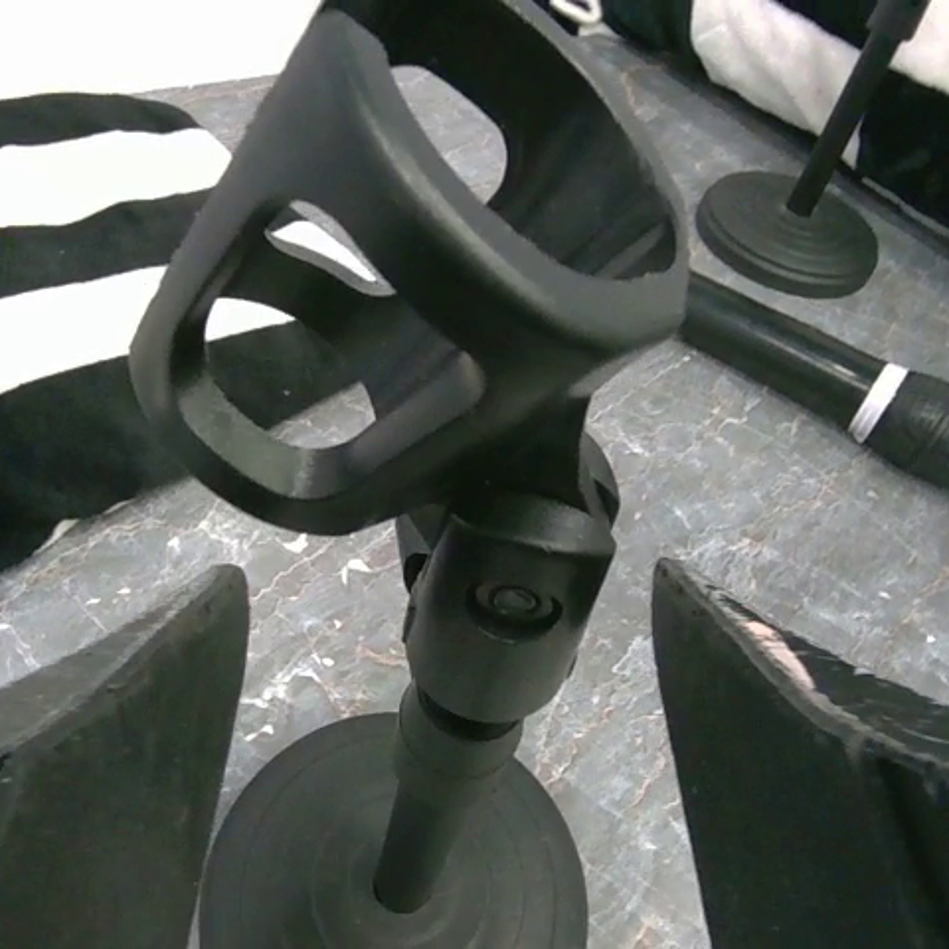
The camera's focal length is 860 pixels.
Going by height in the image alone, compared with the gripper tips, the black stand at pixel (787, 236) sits higher.
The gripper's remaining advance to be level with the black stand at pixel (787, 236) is 0.342 meters.
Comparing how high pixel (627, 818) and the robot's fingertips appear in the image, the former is lower.
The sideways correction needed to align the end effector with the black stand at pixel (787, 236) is 0.195 meters to the right.
